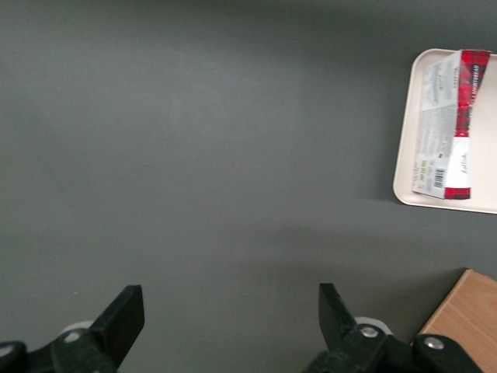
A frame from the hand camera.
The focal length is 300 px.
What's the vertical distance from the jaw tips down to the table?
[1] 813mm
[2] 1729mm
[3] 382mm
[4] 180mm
[3] 382mm

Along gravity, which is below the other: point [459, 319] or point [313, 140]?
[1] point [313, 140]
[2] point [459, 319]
[1] point [313, 140]

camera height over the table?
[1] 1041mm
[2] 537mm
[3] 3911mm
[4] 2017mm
[2] 537mm

